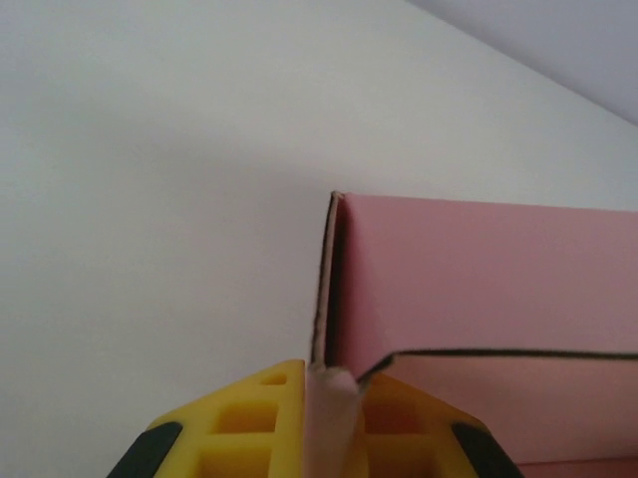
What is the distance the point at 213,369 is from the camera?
19.7 centimetres

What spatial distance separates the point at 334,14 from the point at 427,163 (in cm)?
16.7

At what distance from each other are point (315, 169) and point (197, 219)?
9.0 centimetres

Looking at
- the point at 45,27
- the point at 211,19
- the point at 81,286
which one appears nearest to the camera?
the point at 81,286

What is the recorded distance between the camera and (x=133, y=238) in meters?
0.211

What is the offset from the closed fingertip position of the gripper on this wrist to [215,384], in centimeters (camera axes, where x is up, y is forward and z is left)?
(-3.8, 10.1, 5.2)

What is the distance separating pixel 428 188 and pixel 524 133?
0.501 feet

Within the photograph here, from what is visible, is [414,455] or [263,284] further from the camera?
[263,284]

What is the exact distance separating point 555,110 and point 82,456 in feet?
1.621

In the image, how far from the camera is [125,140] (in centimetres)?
23.4

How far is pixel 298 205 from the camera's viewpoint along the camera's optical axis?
0.838ft

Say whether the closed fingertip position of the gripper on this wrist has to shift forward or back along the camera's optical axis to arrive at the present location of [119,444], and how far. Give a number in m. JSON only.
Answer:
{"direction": "forward", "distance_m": 0.078}

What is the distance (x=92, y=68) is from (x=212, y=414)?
26.0 centimetres

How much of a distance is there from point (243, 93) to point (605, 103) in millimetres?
470

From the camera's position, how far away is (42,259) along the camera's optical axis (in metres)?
0.192

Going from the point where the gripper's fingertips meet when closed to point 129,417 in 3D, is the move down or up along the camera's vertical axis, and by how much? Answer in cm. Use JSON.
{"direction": "down", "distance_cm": 4.7}

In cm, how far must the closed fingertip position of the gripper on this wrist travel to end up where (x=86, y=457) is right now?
13.7

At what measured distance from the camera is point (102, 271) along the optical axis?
0.199 metres

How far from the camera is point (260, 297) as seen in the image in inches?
8.70

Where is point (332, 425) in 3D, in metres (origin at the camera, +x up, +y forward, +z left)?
(-0.031, 0.064, -0.003)

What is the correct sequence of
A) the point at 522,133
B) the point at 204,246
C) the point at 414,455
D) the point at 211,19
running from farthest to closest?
1. the point at 522,133
2. the point at 211,19
3. the point at 204,246
4. the point at 414,455

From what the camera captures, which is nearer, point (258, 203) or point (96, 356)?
point (96, 356)

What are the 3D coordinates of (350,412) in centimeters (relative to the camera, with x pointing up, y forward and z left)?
(-3.0, 6.8, -0.6)

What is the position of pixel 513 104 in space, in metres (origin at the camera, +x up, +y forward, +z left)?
(0.137, 0.393, -0.201)

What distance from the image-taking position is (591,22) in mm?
454

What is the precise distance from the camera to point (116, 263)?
203 millimetres
